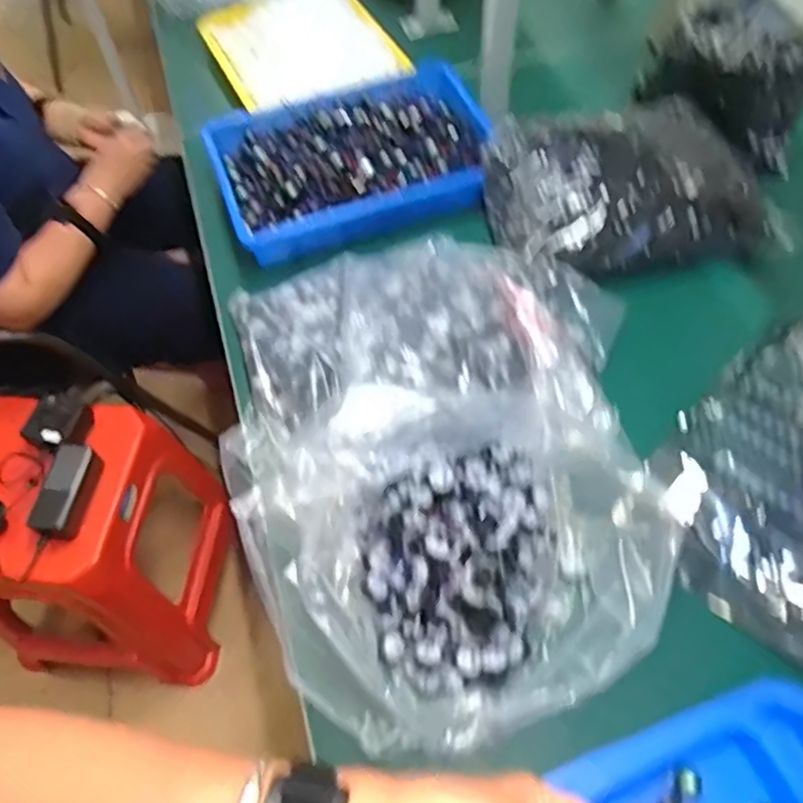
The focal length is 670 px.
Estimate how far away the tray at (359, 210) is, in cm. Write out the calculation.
Opposite edges: (222, 198), (490, 122)
Actual span ≈ 37.9 cm
Apparent span = √((490 − 222)² + (198 − 122)²) = 279 px
Distance = focal length × actual span ÷ apparent span = 670 × 37.9 ÷ 279 = 91.0 cm
